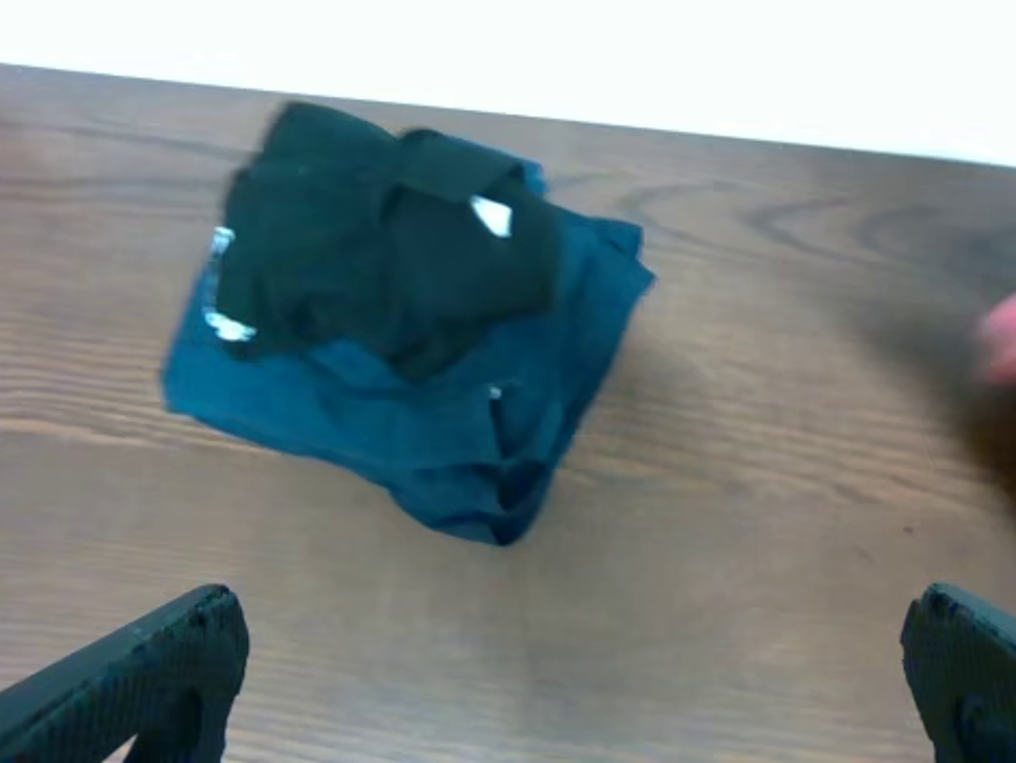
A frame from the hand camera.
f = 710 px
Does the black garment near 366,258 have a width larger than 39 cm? Nope.
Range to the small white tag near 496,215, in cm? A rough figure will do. 46 cm.
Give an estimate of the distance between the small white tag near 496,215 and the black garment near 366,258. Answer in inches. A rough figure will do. It comes to 4 in.
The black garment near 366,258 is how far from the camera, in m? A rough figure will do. I'd say 0.41 m.
